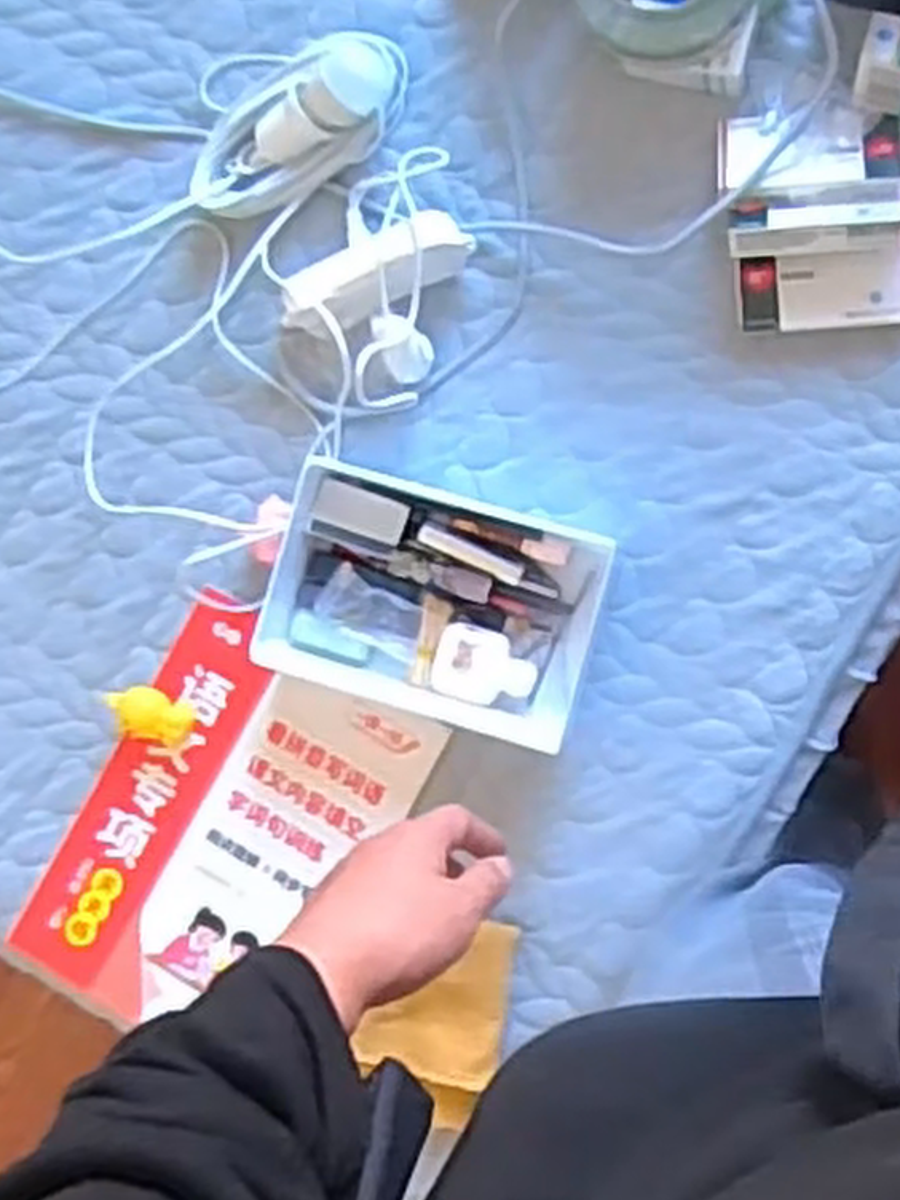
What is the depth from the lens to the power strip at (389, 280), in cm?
89.0
